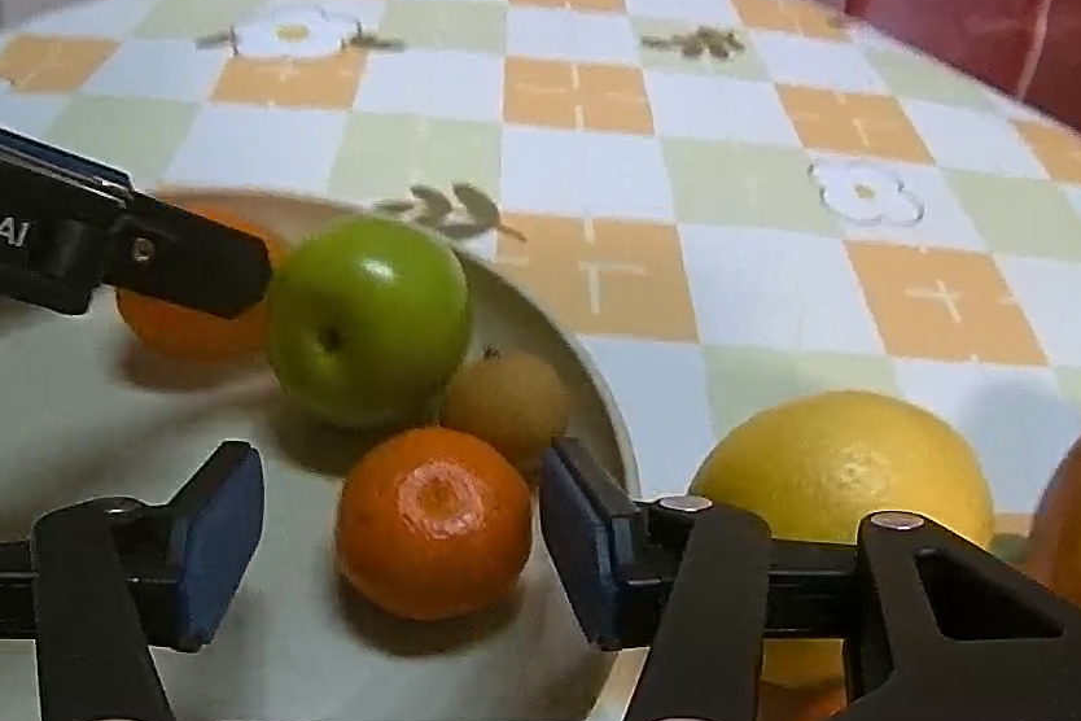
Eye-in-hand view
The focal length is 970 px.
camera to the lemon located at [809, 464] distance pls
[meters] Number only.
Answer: 0.150
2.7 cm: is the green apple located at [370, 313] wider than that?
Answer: yes
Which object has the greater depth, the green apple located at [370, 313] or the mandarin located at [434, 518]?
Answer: green apple
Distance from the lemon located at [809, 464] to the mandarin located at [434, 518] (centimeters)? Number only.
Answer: 6.6
